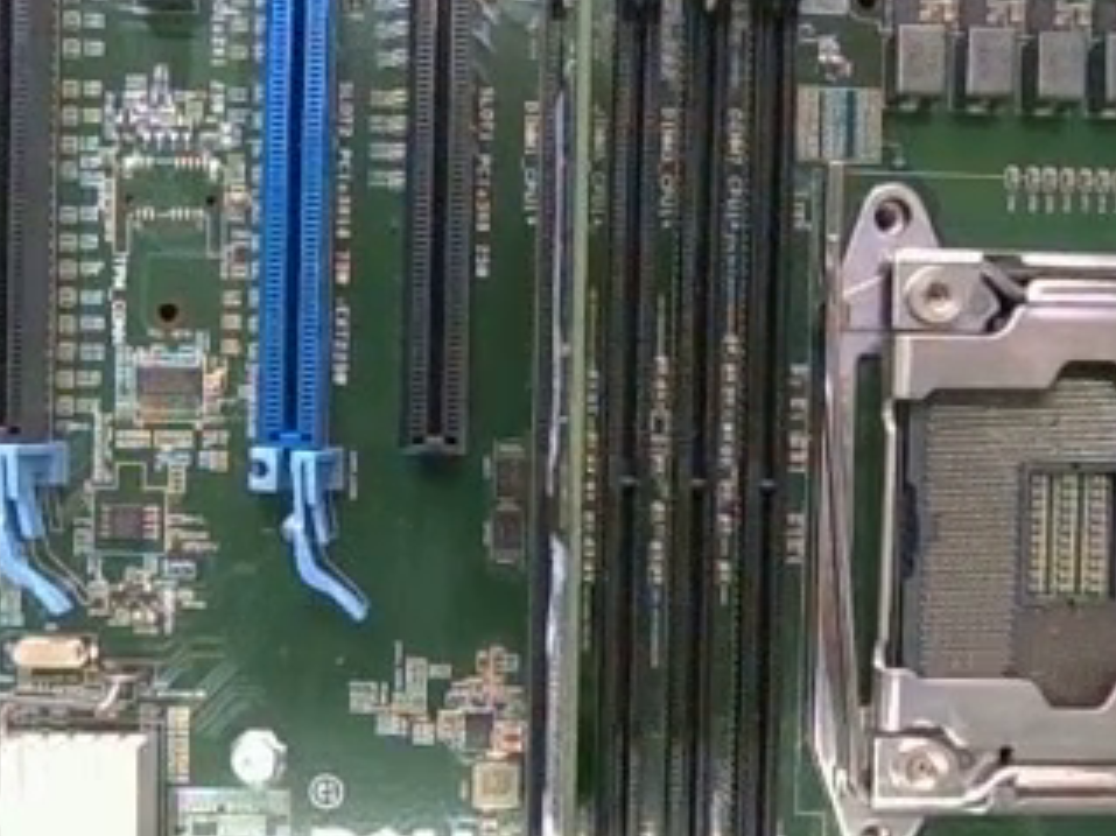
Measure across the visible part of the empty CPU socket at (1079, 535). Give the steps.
Real size ≈ 8.4 cm
Edges: (1079, 253), (1079, 813)
Size in the image = 813 − 253 = 560 px
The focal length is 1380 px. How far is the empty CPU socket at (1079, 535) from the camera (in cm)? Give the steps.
Depth = focal length × real size / size in the image = 1380 × 8.4 / 560 = 20.7 cm
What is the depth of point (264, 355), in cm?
19.7
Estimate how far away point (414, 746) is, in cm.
20.6
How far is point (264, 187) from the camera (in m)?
0.198
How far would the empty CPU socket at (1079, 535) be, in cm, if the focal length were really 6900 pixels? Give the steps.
Depth = focal length × real size / size in the image = 6900 × 8.4 / 560 = 103.5 cm
